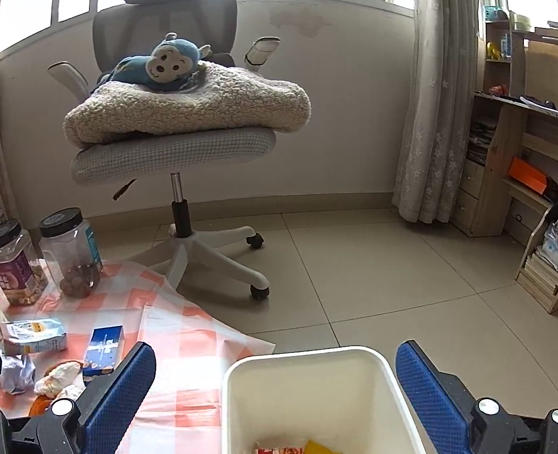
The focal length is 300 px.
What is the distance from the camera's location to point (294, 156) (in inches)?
54.69

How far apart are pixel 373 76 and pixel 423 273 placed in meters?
0.94

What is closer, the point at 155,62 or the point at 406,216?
the point at 155,62

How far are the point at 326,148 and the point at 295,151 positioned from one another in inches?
5.89

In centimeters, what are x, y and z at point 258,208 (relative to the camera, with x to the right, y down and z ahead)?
(-9.8, -9.0, 145.5)

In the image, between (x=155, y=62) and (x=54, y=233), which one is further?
(x=155, y=62)

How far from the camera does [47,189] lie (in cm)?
116.2

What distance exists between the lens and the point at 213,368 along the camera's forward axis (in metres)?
0.37

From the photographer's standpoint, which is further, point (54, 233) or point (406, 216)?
point (406, 216)

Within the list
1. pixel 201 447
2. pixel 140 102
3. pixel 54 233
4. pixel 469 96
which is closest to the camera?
pixel 201 447

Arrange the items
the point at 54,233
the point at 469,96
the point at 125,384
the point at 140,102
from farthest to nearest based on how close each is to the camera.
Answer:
the point at 469,96, the point at 140,102, the point at 54,233, the point at 125,384

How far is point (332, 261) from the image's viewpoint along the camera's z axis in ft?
3.58

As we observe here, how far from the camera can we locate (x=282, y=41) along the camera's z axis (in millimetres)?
1144

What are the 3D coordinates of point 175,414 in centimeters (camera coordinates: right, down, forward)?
(-12.9, 22.4, 29.3)

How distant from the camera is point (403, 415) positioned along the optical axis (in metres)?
0.29

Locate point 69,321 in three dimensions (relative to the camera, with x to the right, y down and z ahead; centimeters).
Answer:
(-38.2, 15.9, 42.0)

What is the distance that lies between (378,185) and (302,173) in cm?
42.7

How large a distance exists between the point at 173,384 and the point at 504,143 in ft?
5.17

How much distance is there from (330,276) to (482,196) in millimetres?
900

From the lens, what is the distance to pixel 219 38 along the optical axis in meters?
0.87

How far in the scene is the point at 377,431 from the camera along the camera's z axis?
0.35 metres

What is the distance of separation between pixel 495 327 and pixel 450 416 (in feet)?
3.23

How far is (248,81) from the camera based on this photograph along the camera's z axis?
23.49 inches
